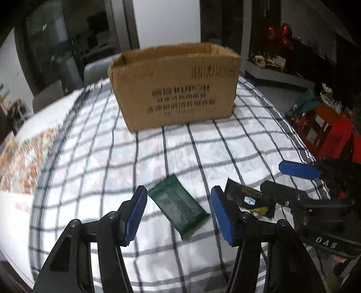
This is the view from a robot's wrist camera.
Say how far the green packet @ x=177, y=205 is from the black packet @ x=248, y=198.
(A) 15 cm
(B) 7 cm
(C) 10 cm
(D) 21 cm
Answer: (C) 10 cm
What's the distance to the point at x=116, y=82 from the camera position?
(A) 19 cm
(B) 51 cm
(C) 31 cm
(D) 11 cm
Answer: (A) 19 cm
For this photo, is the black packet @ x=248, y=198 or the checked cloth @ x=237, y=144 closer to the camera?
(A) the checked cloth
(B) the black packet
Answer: (B) the black packet
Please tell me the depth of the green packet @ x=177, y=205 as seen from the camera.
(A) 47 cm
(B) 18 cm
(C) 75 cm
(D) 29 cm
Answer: (B) 18 cm
